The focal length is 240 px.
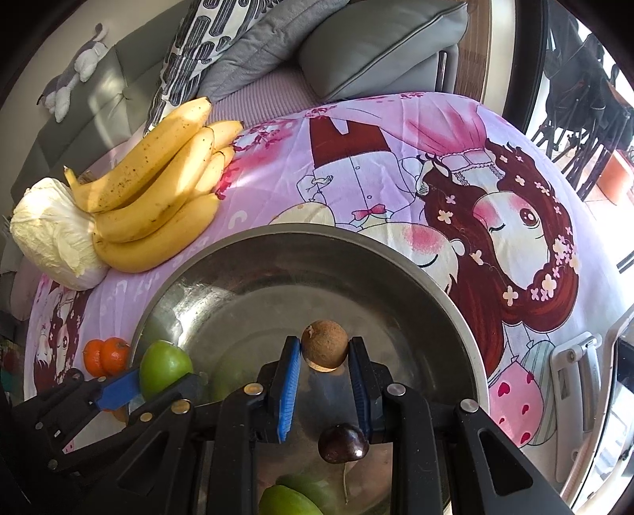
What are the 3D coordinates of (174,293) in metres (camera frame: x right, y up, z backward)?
(-0.108, -0.010, -0.155)

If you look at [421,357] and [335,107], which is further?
[335,107]

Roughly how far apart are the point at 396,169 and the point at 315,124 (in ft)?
0.448

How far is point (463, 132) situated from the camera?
205 mm

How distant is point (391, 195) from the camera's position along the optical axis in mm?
186

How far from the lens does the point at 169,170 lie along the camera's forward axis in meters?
0.178

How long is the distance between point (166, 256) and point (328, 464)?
0.229 m

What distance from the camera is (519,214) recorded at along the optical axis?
150mm

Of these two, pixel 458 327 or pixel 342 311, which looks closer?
pixel 458 327

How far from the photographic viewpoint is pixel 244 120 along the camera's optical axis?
1.068 ft

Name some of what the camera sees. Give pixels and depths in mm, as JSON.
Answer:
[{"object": "dark cherry", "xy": [342, 443], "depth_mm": 104}, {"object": "small brown round fruit", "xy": [325, 345], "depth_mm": 111}]

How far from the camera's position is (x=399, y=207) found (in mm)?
178

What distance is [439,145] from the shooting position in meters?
0.203

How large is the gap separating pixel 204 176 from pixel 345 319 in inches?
7.73

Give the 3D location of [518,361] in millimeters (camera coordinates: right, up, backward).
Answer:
(128, -53, -113)

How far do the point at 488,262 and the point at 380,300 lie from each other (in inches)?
3.40

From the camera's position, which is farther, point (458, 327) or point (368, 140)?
point (368, 140)

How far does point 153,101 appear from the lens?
329mm
